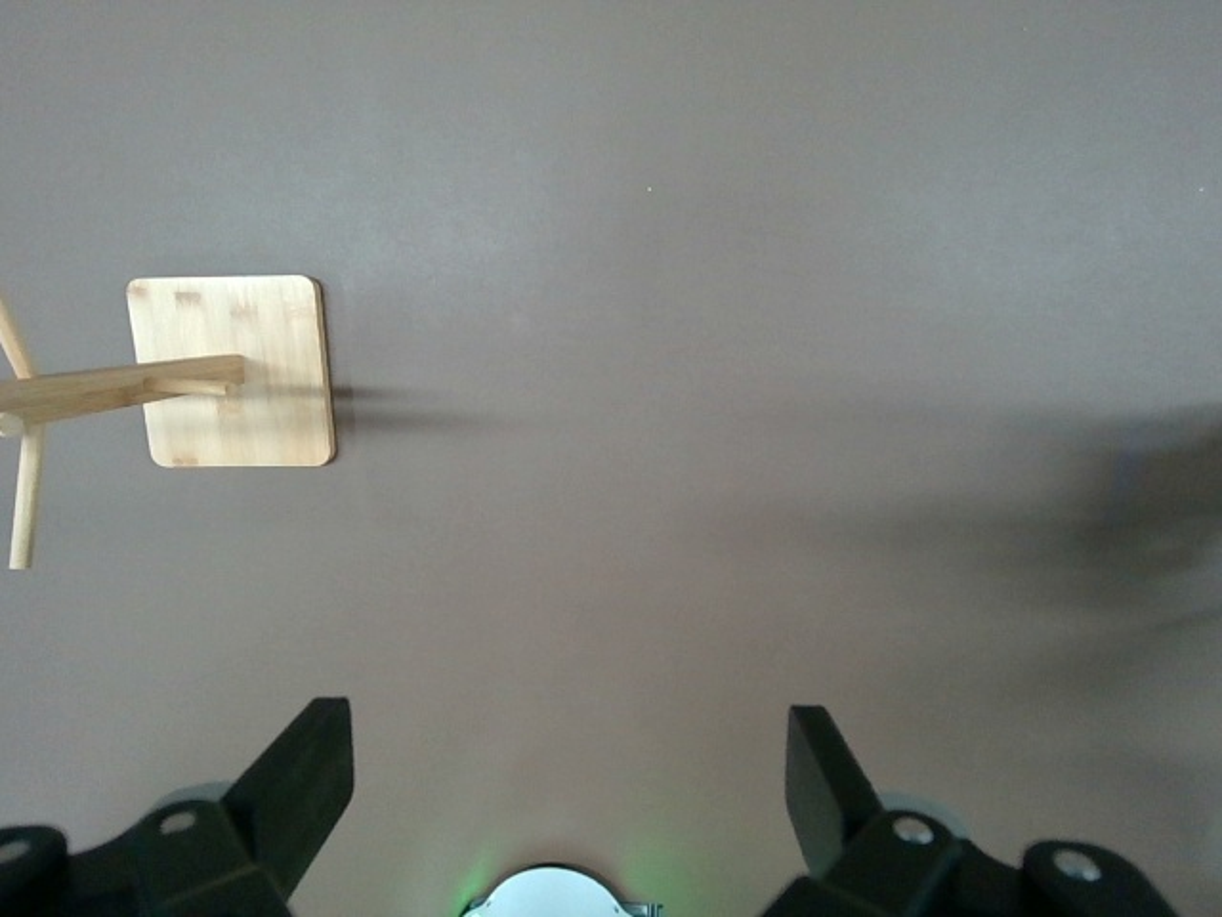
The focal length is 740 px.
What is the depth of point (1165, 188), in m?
0.573
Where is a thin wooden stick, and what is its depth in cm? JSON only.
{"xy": [27, 526], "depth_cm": 41.1}
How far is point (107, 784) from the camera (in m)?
0.717
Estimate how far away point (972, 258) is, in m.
0.589
